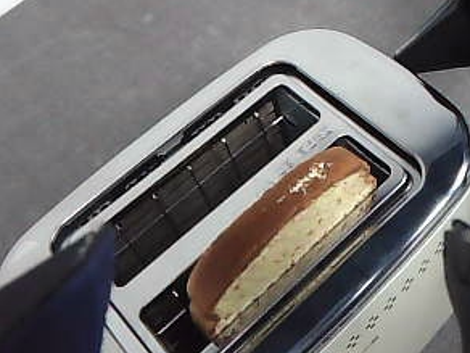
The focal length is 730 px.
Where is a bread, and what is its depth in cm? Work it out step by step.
Position in the image: (256, 255)
Opposite edges: (193, 318), (361, 158)
Apparent size = √((361 − 193)² + (318 − 158)²) = 232 px
Physical size ≈ 10.6 cm
Distance = focal length × physical size ÷ apparent size = 730 × 10.6 ÷ 232 = 33.4 cm
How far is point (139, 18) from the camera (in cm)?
72.7
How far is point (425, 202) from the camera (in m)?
0.362
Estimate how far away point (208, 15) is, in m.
0.713
